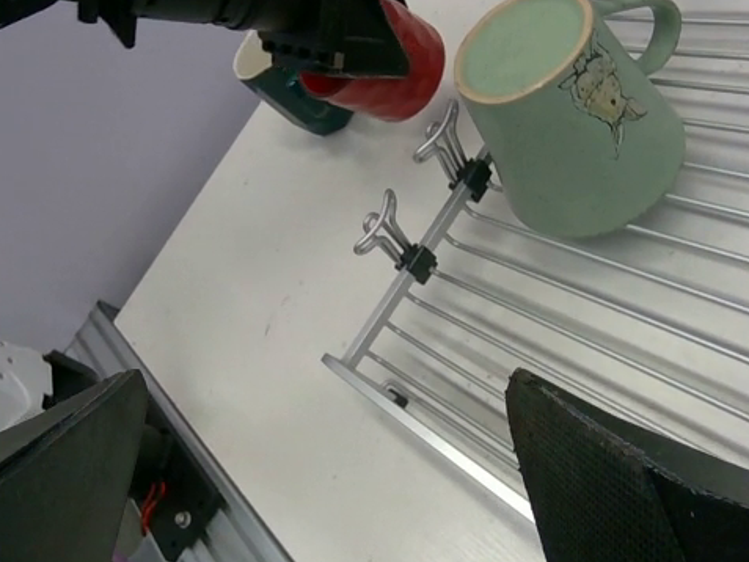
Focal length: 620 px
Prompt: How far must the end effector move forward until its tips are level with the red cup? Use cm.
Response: 33.3

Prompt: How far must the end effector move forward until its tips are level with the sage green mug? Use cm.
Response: 17.0

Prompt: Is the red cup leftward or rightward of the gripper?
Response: right

